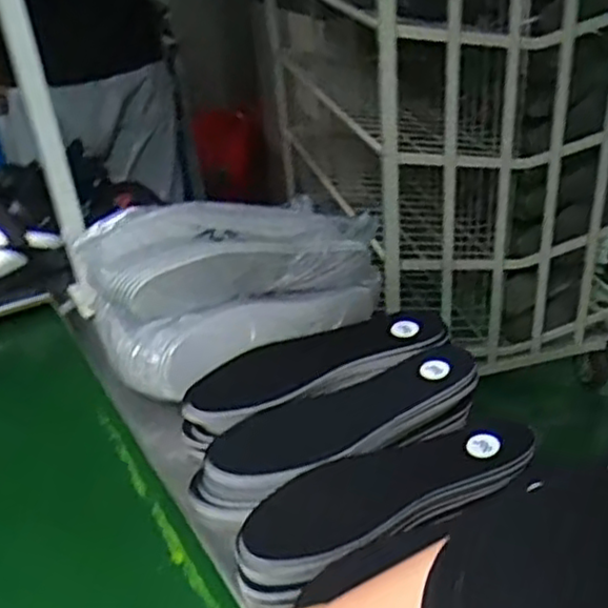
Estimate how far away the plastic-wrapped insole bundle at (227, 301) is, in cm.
82.3
